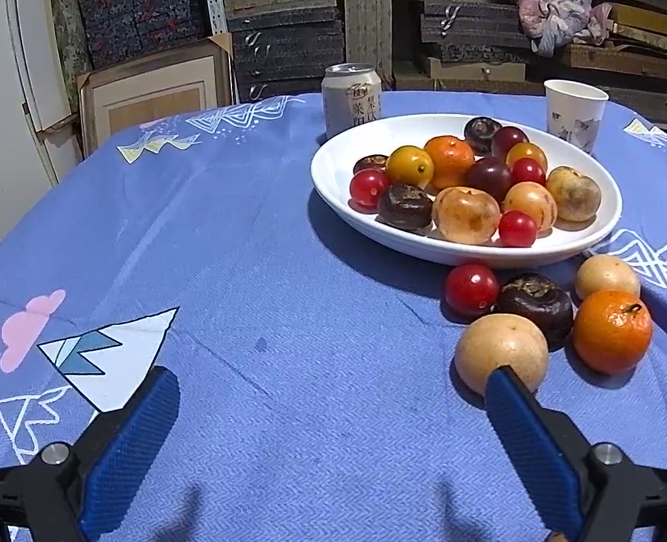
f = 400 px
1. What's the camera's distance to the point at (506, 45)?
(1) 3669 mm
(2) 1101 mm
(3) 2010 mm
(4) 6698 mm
(2) 1101 mm
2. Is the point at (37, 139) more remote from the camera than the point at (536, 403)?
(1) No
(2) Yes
(2) Yes
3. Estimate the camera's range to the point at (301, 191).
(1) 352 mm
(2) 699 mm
(1) 352 mm
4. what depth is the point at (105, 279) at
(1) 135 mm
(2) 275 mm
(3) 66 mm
(2) 275 mm
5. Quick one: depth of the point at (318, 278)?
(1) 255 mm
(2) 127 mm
(1) 255 mm
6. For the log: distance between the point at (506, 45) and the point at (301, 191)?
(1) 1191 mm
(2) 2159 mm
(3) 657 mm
(1) 1191 mm
